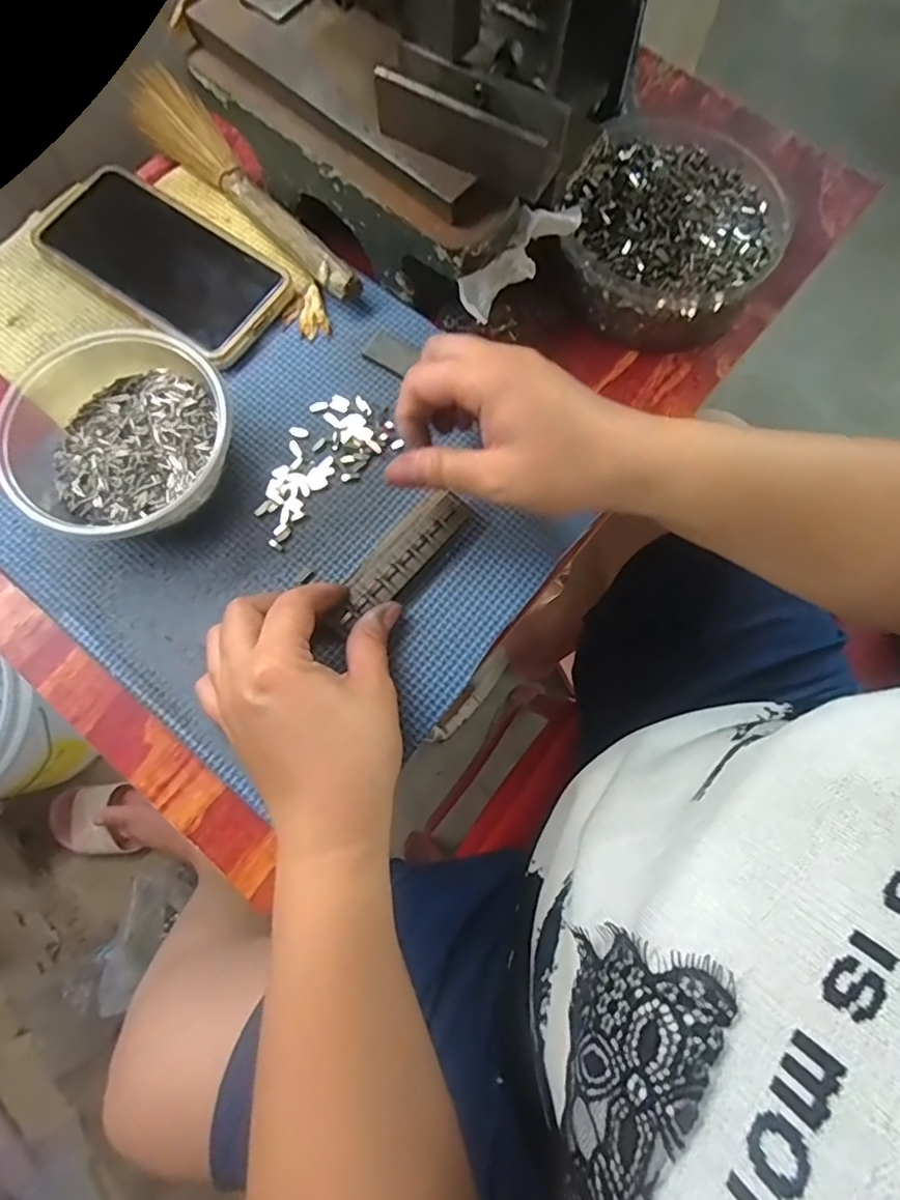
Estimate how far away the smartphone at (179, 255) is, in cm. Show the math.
Edges: (61, 199), (267, 329)
Physical span across the line of sight ≈ 15.0 cm
Apparent span = √((267 - 61)² + (329 - 199)²) = 244 px
Focal length ≈ 580 px
Depth = focal length · physical span / apparent span = 580 · 15.0 / 244 = 35.7 cm
